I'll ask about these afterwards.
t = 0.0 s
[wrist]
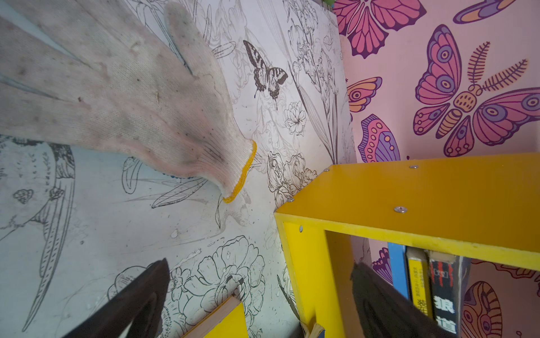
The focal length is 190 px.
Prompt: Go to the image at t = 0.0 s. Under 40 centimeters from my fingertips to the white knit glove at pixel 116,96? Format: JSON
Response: {"value": true}

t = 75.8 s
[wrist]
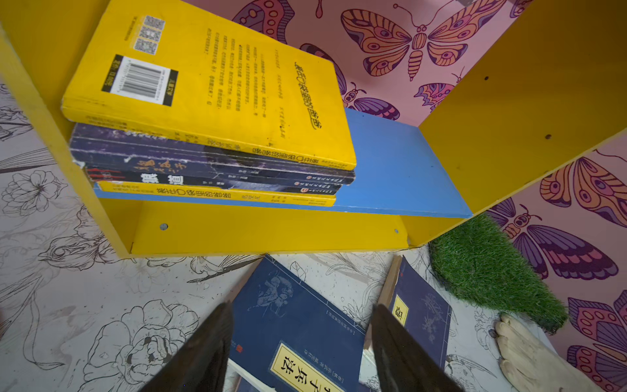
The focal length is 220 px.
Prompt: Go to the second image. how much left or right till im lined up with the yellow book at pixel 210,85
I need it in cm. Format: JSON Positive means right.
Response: {"right_cm": -7.3}

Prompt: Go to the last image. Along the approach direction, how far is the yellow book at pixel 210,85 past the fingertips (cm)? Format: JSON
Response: {"value_cm": 12.7}

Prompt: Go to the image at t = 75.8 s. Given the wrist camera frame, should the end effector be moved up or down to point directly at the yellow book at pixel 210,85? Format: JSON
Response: {"value": "up"}

